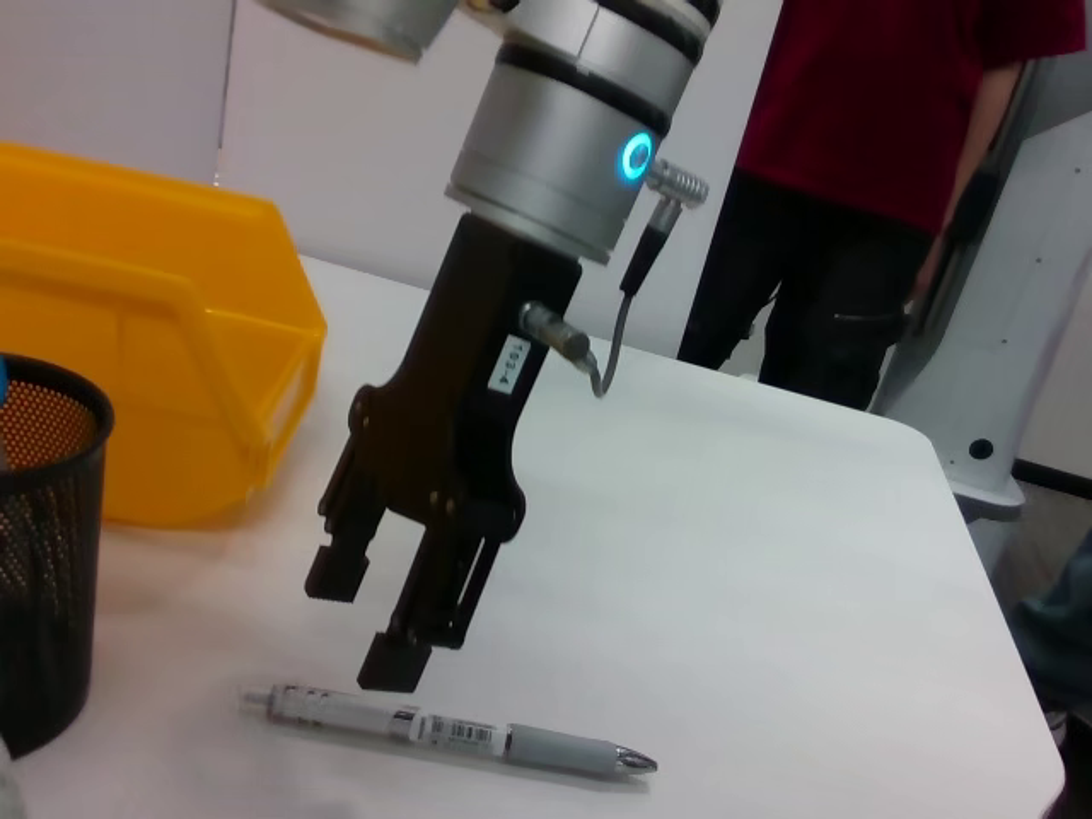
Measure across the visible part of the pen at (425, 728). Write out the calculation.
True size ≈ 15.0 cm
Edges: (242, 696), (657, 769)
Size in pixels = √((657 - 242)² + (769 - 696)²) = 421 px
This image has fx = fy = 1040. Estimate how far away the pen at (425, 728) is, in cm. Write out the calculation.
Distance from the camera = focal length · true size / size in pixels = 1040 · 15.0 / 421 = 37.1 cm
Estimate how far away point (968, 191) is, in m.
1.960
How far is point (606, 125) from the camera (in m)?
0.287
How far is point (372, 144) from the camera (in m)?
0.837
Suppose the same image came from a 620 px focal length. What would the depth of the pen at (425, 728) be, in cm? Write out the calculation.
Distance from the camera = focal length · true size / size in pixels = 620 · 15.0 / 421 = 22.1 cm
